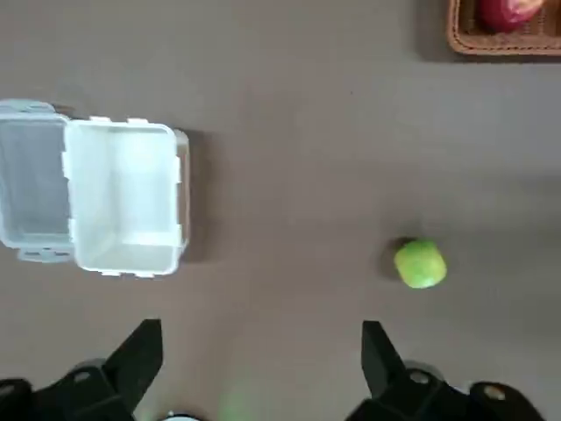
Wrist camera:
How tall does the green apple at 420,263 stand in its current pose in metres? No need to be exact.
0.07
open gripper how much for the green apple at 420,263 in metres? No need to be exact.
0.07
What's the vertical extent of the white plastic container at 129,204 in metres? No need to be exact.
0.10
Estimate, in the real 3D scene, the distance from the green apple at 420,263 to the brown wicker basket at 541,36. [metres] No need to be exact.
0.38
